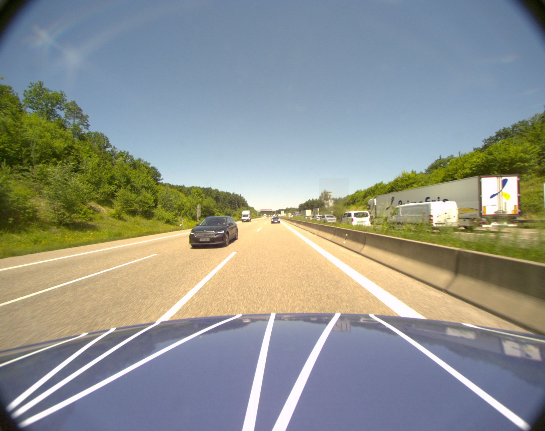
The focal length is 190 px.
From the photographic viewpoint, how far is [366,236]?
299 inches

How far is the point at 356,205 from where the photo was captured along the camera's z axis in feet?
225

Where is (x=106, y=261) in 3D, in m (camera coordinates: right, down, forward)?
(-6.90, 1.81, 7.91)

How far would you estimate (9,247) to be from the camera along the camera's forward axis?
36.9ft

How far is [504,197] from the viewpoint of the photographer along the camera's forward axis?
1262 centimetres

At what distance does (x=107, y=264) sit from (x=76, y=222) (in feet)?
48.1

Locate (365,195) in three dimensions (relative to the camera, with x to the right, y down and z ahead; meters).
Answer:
(30.90, -7.49, 64.04)

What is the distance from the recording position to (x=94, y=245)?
13209mm

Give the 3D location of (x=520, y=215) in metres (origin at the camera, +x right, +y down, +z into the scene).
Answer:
(16.27, -0.16, 12.63)

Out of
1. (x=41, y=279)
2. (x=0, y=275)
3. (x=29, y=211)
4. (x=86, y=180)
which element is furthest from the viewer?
(x=86, y=180)

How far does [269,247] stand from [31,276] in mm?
8373

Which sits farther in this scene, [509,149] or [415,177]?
[415,177]

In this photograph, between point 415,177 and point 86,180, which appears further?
point 415,177

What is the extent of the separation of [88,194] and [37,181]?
11.3ft

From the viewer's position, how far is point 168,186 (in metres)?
32.7

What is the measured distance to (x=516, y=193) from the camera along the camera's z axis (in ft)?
41.4

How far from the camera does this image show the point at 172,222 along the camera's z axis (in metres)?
30.8

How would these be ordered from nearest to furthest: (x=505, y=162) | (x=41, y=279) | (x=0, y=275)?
(x=41, y=279), (x=0, y=275), (x=505, y=162)

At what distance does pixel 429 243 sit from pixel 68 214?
24.3 metres

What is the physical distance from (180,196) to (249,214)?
19956 mm

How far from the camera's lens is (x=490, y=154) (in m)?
27.9

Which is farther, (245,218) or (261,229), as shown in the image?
(245,218)

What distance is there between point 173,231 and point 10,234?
39.9 ft
